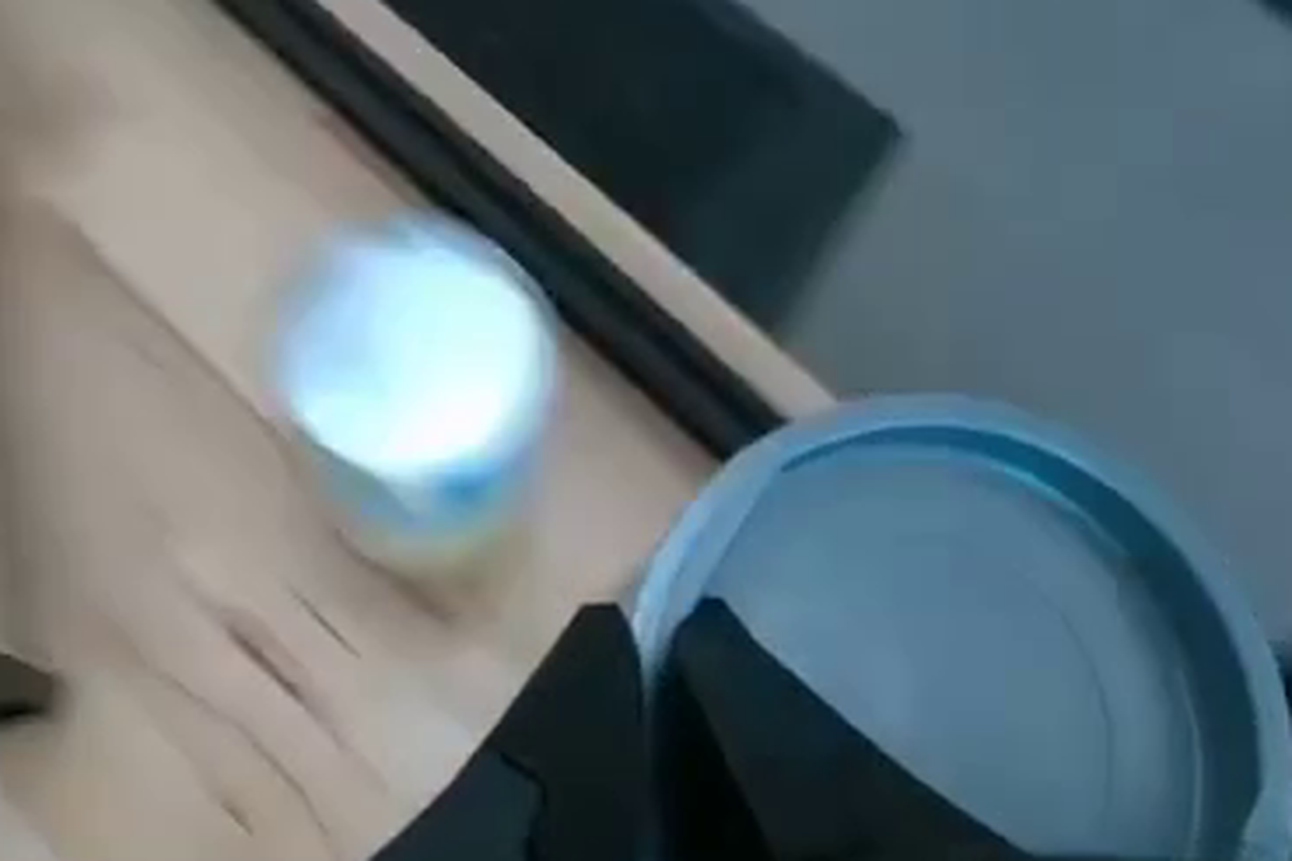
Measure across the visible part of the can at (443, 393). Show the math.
True span ≈ 6.5 cm
Edges: (278, 393), (551, 393)
Span in the image = 551 - 278 = 273 px
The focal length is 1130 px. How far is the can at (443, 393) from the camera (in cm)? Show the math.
Distance from the camera = focal length × true span / span in the image = 1130 × 6.5 / 273 = 26.9 cm
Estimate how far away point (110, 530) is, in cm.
36.1
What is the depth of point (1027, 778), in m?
0.112
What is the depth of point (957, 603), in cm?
11.5
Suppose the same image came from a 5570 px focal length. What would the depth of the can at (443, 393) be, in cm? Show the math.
Distance from the camera = focal length × true span / span in the image = 5570 × 6.5 / 273 = 132.6 cm
